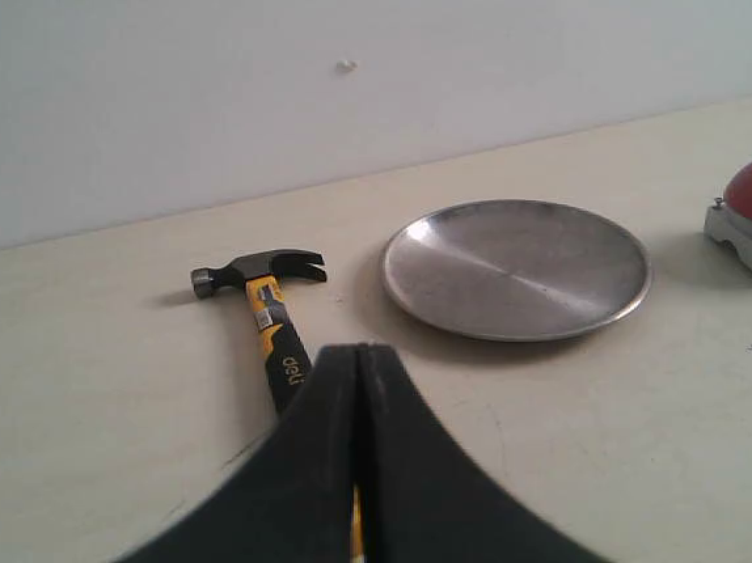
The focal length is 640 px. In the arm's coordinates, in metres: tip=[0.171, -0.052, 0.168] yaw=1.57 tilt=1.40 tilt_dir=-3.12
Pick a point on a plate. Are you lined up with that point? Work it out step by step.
Plate: at (515, 269)
Where the gripper would land, going straight down: below the image
Offset right in the image ~ 0.099 m
Offset up in the image ~ 0.334 m
Image right, in the arm's axes = (cos(yaw), sin(yaw)) = (cos(1.57), sin(1.57)) = (0.001, 1.000)
Image up, in the arm's axes = (-sin(yaw), cos(yaw)) = (-1.000, 0.001)
Move = offset right * image right + offset up * image up = 0.099 * (0.001, 1.000) + 0.334 * (-1.000, 0.001) = (-0.334, 0.099) m
New position = tip + move = (0.171, -0.052) + (-0.334, 0.099) = (-0.163, 0.047) m
Distance to move = sqrt((-0.334)**2 + 0.099**2) = 0.348 m
Lined up (within 0.02 m)? 0.348 >= 0.02, so no
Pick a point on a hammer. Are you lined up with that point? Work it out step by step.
Hammer: at (267, 314)
Where the gripper would land, going straight down: below the image
Offset right in the image ~ -0.089 m
Offset up in the image ~ 0.275 m
Image right, in the arm's axes = (cos(yaw), sin(yaw)) = (cos(1.57), sin(1.57)) = (0.001, 1.000)
Image up, in the arm's axes = (-sin(yaw), cos(yaw)) = (-1.000, 0.001)
Move = offset right * image right + offset up * image up = -0.089 * (0.001, 1.000) + 0.275 * (-1.000, 0.001) = (-0.275, -0.089) m
New position = tip + move = (0.171, -0.052) + (-0.275, -0.089) = (-0.104, -0.141) m
Distance to move = sqrt((-0.275)**2 + (-0.089)**2) = 0.289 m
Lined up (within 0.02 m)? 0.289 >= 0.02, so no
